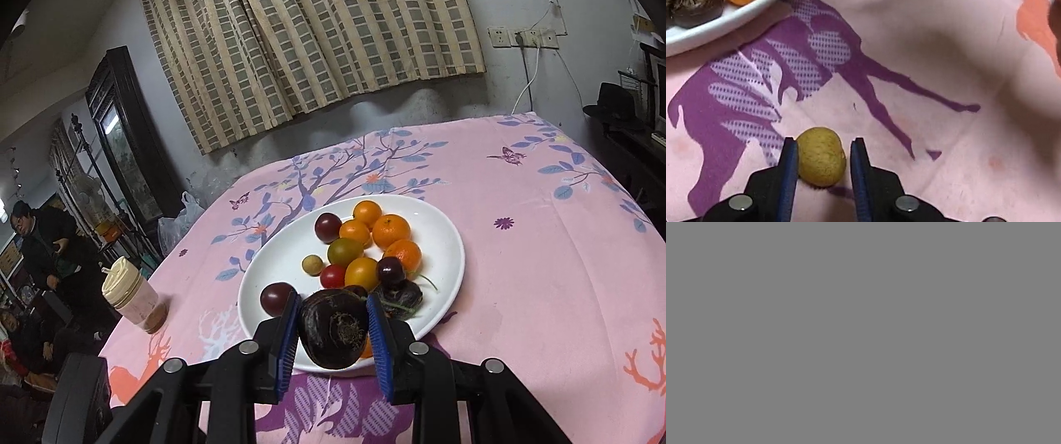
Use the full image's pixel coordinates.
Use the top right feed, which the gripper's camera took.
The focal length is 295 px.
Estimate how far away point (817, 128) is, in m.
0.136
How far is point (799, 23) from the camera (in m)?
0.205
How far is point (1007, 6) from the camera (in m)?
0.263
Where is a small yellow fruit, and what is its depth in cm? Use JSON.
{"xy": [822, 162], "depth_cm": 12.4}
